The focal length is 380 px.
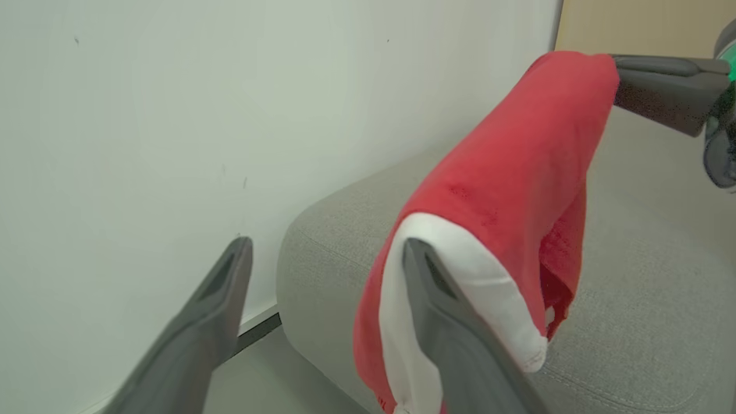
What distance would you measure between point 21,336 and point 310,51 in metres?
0.625

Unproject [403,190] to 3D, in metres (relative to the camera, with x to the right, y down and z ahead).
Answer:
(0.055, -0.026, 0.605)

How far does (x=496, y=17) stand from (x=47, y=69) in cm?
107.9

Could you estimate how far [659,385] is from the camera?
1.087ft

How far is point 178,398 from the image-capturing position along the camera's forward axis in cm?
6.1

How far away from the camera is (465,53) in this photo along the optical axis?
1061mm

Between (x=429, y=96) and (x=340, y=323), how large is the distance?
2.261 ft

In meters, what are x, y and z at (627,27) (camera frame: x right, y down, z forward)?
(0.689, -0.477, 1.084)

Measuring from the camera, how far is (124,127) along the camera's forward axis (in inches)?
18.89

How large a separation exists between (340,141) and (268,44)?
0.816 feet

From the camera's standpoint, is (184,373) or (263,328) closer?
(184,373)

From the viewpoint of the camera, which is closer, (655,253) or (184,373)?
(184,373)

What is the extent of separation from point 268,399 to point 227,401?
0.072 metres

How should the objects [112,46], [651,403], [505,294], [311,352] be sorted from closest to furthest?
[505,294] < [651,403] < [112,46] < [311,352]

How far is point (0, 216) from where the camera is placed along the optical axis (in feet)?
1.296

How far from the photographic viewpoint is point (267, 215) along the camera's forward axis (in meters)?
0.706

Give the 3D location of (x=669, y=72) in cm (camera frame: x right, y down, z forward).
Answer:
(16.1, -7.2, 21.8)

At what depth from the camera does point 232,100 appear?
0.591 metres

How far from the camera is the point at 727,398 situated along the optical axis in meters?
0.352

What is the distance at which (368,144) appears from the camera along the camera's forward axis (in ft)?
2.842

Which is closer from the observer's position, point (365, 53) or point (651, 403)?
point (651, 403)

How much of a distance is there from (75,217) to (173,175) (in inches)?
5.70

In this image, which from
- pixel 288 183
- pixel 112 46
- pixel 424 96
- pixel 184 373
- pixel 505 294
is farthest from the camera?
pixel 424 96
